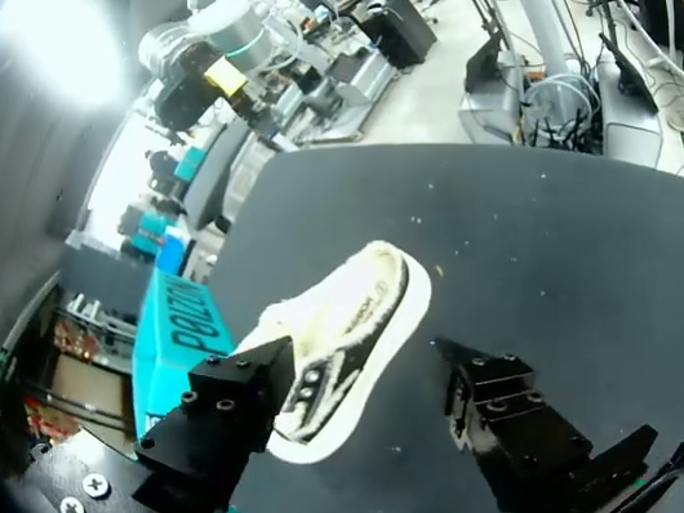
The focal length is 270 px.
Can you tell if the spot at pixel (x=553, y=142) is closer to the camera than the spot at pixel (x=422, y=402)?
No.

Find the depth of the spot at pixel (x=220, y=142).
181.6 cm.

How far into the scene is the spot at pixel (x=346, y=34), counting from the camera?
295.5 cm.

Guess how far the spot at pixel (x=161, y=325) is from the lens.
36.5 cm.

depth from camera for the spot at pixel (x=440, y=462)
16.9 cm.

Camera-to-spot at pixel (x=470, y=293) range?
21.5 cm.

